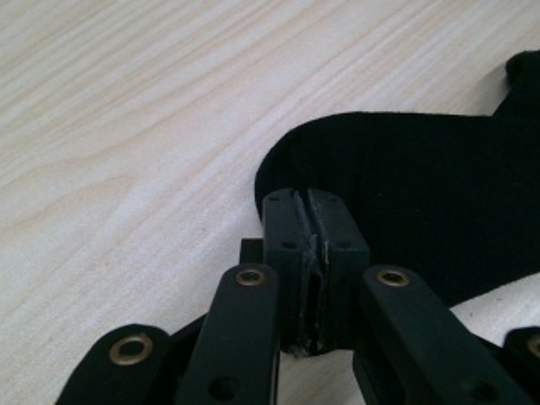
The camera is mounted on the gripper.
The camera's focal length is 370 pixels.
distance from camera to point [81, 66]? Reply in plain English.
By my estimate, point [81, 66] is 15.1 cm from the camera.
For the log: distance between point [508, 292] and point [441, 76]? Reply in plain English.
The real-world distance between point [508, 292] and point [441, 76] is approximately 8.3 cm.
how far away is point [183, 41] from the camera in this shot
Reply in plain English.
In camera coordinates, point [183, 41] has a depth of 15.5 cm.
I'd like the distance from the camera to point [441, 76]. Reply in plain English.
Point [441, 76] has a depth from the camera of 14.1 cm.
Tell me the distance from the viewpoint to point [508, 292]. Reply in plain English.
Point [508, 292] lies at roughly 10.7 cm from the camera.
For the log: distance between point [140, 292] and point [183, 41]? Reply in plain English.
Between point [140, 292] and point [183, 41], the distance is 10.5 cm.
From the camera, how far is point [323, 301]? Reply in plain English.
Measured from the camera, point [323, 301] is 8.0 cm away.
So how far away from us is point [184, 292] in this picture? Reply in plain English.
The camera is separated from point [184, 292] by 11.3 cm.
